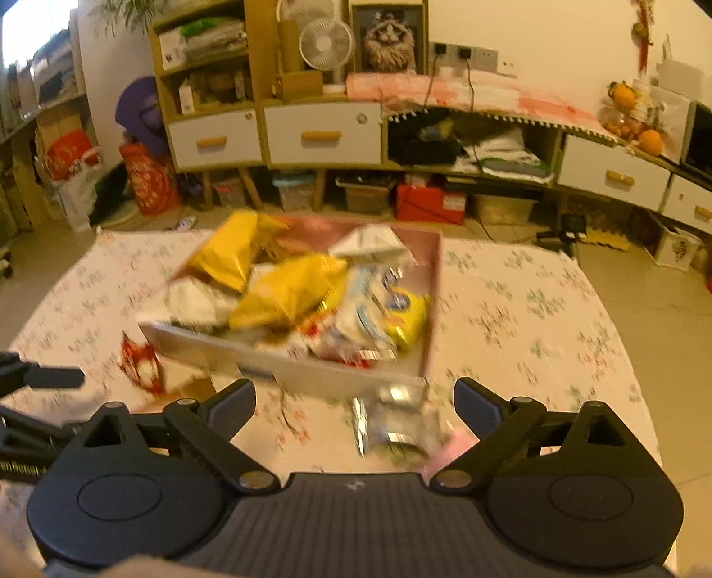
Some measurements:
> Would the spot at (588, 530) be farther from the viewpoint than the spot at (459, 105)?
No.
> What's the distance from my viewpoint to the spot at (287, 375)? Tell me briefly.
The spot at (287, 375) lies at roughly 232mm from the camera.
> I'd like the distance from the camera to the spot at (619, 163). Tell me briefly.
The spot at (619, 163) lies at roughly 753mm from the camera.
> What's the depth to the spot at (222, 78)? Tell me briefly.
Measured from the camera, the spot at (222, 78) is 962mm away.
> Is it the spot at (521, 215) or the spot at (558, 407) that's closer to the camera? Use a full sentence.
Comparing the spot at (521, 215) with the spot at (558, 407), the nearer to the camera is the spot at (558, 407).
